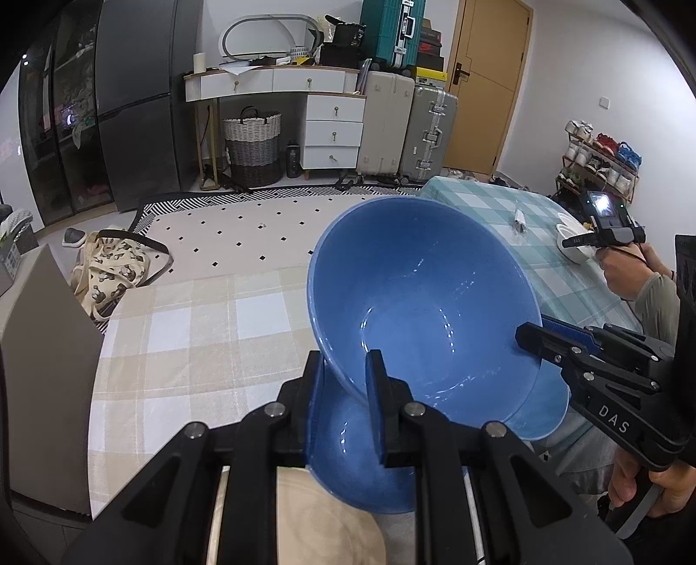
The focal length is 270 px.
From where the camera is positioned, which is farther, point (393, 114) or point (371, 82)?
point (393, 114)

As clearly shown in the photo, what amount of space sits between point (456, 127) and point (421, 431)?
2.597m

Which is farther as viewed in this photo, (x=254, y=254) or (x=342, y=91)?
(x=342, y=91)

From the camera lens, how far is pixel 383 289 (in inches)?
8.08

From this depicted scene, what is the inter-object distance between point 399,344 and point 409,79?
1.646 metres

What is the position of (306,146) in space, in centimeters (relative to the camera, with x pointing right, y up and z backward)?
(-22.5, 81.9, -137.2)

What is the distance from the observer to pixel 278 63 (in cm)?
100.5

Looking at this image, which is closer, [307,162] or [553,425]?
[553,425]

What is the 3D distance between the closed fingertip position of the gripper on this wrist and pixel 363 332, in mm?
61

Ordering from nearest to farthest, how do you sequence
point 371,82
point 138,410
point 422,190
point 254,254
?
1. point 138,410
2. point 422,190
3. point 254,254
4. point 371,82

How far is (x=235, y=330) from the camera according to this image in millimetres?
350

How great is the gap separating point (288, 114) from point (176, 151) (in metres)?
0.718

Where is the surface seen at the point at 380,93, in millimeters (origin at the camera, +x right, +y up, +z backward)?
(197, 1115, -1223)

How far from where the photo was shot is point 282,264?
38.69 inches

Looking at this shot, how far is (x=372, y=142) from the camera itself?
145.6 cm

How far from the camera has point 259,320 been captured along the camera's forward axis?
0.368 metres

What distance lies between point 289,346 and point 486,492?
0.318 metres

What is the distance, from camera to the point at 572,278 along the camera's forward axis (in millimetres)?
410

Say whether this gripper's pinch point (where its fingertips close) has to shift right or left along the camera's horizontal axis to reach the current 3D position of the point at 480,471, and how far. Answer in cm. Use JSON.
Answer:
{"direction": "right", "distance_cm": 4.0}

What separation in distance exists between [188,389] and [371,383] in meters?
0.289

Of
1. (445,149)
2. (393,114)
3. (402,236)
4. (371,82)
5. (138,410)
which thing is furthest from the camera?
(445,149)

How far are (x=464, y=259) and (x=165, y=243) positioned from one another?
48.45 inches

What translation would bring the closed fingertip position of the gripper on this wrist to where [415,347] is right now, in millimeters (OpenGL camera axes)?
(53, -10, -63)

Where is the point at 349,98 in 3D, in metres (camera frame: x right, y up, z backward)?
(0.022, 1.060, -1.220)

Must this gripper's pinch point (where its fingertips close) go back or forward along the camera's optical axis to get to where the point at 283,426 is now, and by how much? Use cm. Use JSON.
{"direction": "back", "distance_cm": 5.9}

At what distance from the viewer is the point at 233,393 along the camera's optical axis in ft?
0.934

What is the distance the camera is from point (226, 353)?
323 mm
